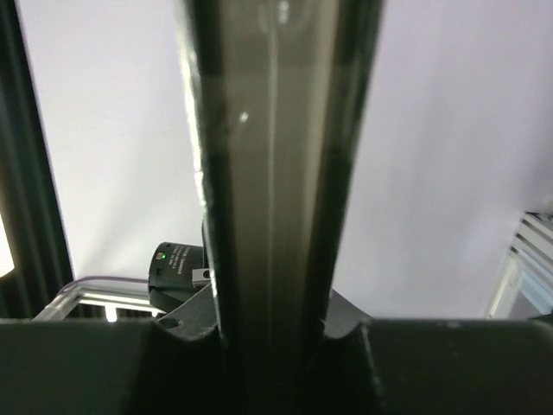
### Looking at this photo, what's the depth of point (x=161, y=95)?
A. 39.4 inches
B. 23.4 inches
B. 23.4 inches

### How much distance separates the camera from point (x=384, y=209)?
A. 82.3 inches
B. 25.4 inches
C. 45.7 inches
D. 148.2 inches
B. 25.4 inches

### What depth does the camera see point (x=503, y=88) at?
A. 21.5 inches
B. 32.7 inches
A. 21.5 inches

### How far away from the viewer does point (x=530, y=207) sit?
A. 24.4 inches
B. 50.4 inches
A. 24.4 inches

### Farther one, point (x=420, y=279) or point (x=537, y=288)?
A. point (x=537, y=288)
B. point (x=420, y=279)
B. point (x=420, y=279)

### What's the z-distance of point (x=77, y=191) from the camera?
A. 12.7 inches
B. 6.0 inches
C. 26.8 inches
C. 26.8 inches

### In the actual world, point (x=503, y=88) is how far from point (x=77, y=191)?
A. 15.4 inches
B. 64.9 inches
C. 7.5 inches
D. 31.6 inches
D. 31.6 inches

